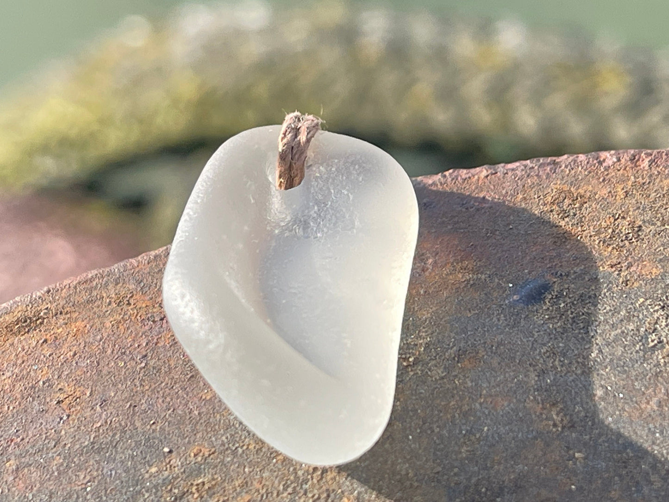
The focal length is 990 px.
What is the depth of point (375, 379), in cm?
7.3
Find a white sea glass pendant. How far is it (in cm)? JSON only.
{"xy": [296, 289], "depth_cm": 7.8}
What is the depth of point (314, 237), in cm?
8.0
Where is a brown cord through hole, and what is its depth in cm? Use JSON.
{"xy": [294, 148], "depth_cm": 7.9}
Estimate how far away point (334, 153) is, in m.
0.083
